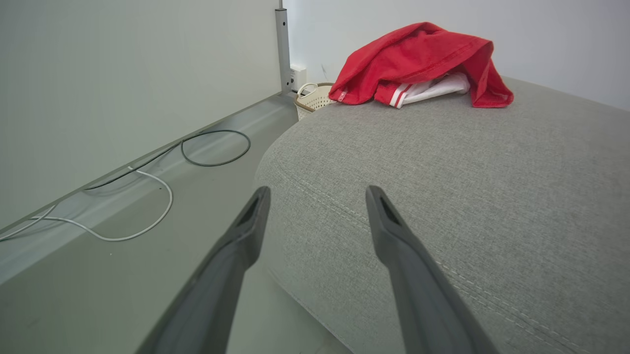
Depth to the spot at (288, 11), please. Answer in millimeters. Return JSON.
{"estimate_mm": 813}
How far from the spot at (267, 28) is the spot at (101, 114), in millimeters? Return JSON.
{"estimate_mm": 521}
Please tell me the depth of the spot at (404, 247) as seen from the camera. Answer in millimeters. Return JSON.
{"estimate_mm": 76}
